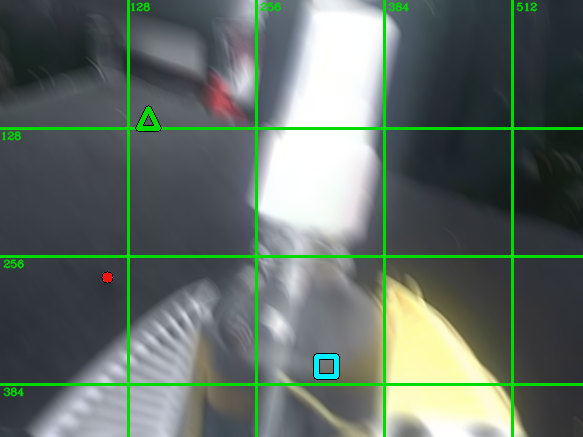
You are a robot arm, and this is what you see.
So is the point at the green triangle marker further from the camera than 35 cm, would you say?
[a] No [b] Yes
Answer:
[b] Yes
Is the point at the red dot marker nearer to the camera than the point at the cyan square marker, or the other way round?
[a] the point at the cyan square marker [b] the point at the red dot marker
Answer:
[a] the point at the cyan square marker
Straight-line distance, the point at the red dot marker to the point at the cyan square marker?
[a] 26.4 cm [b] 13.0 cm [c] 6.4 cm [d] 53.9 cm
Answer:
[a] 26.4 cm
